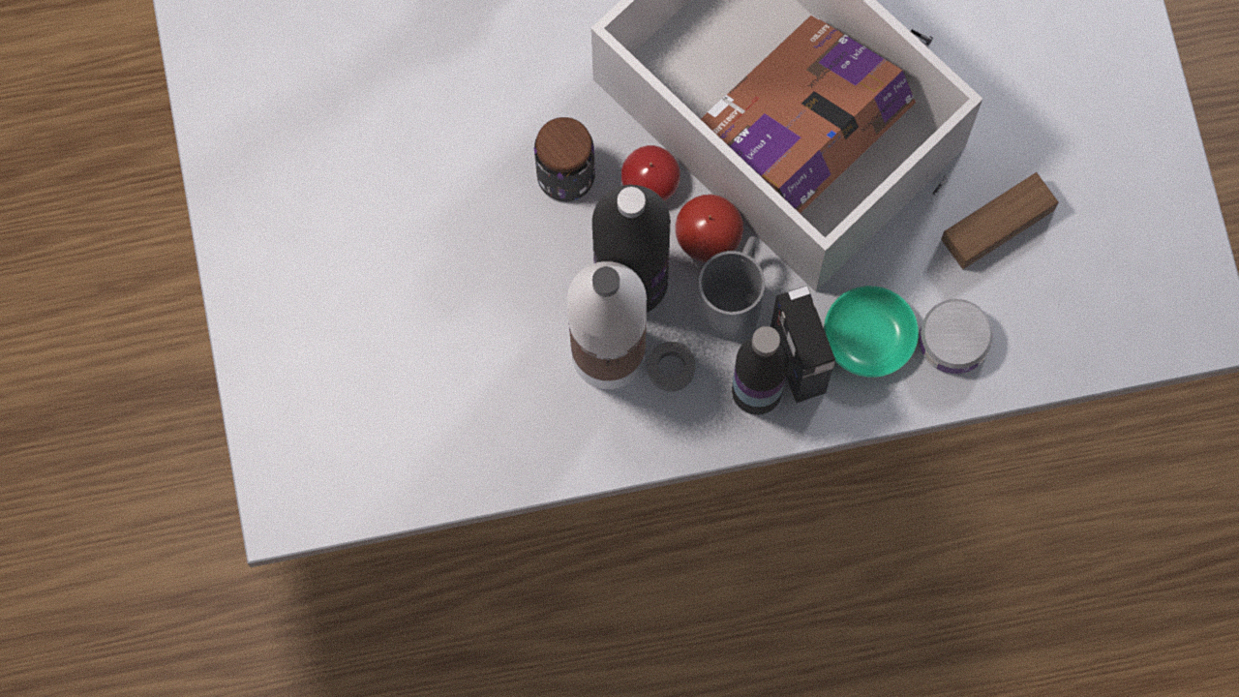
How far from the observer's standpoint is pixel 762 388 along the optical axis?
10.109ft

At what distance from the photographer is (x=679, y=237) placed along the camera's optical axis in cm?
320.8

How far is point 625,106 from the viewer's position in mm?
3287

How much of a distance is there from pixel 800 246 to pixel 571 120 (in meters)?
0.307

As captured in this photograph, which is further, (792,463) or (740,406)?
(792,463)

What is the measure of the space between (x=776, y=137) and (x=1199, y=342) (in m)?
0.561

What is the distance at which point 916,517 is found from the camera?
386.0cm

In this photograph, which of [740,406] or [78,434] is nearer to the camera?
[740,406]

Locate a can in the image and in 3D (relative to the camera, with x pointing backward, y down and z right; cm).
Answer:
(955,336), at (-319.2, -1.4, 39.6)

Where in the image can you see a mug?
[731,292]

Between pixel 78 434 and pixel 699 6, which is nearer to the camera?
pixel 699 6

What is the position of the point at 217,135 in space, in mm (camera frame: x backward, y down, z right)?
(-3299, -260, -489)

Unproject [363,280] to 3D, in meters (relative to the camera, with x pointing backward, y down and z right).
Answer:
(-3.250, -0.082, -0.307)

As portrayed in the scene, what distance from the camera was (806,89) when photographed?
126.32 inches

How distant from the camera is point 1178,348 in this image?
3223 millimetres

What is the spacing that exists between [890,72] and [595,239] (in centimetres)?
42.8

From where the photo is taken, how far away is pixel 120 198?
398.9 cm

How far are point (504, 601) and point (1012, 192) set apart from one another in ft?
3.358

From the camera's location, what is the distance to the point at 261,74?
10.888ft
